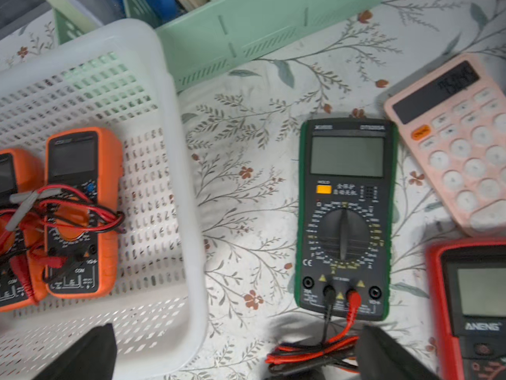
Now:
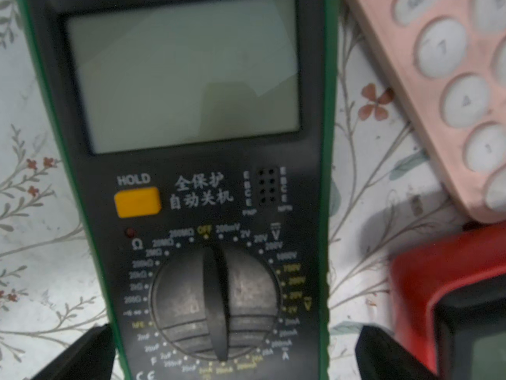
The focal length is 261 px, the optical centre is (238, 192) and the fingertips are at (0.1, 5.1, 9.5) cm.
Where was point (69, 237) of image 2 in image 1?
[278, 209]
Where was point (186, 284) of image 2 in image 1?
[333, 223]
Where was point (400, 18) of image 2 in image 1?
[421, 149]
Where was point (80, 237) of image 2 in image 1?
[283, 210]
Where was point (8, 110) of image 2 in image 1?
[272, 160]
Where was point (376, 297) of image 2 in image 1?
[419, 272]
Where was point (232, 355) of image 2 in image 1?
[346, 260]
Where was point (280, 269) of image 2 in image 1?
[371, 225]
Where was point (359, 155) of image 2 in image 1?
[409, 198]
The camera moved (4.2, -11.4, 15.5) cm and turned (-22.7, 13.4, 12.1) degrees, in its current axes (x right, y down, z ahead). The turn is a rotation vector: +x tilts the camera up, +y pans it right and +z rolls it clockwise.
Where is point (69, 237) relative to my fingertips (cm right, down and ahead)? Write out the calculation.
Match in image 1: (278, 209)
Lens distortion: small
Without the rotation = (278, 209) rotated by (22.7, -13.4, -12.1) degrees = (208, 100)
Parallax in x = 208 − 69 = 139 px
Pixels from centre = 208 − 238 = -30 px
Depth = (focal length × move right − pixels from centre × move ahead) ÷ parallax = (261 × 4.2 − (-30) × 15.5) ÷ 139 = (1096.2 − (-465)) ÷ 139 = 1561.2 ÷ 139 = 11.2 cm
Right of the camera = (x − centre x) × depth ÷ focal length = (69 − 238) × 11.2 ÷ 261 = -7.3 cm
Down from the camera = (y − centre y) × depth ÷ focal length = (237 − 192) × 11.2 ÷ 261 = 1.9 cm
Offset = (right, down, depth) − fingertips = (-7.3, 1.9, 11.2) − (0.1, 5.1, 9.5) = (-7.4, -3.2, 1.7) cm
If I closed now, would that point be between the fingertips? no
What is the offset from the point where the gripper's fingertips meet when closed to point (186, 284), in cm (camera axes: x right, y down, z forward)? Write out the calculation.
Match in image 1: (333, 223)
Lens distortion: small
Without the rotation = (333, 223) rotated by (22.7, -13.4, -12.1) degrees = (264, 105)
Parallax in y = 105 − 284 = -179 px
Pixels from centre = 105 − 192 = -87 px
Depth = (focal length × move down − pixels from centre × move ahead) ÷ parallax = (261 × (-11.4) − (-87) × 15.5) ÷ (-179) = (-2975.4 − (-1348.5)) ÷ (-179) = -1626.9 ÷ (-179) = 9.1 cm
Right of the camera ≈ -1.8 cm
Down from the camera ≈ 3.0 cm
Offset = (right, down, depth) − fingertips = (-1.8, 3.0, 9.1) − (0.1, 5.1, 9.5) = (-1.9, -2.1, -0.4) cm
If I closed now, would that point be between the fingertips? no
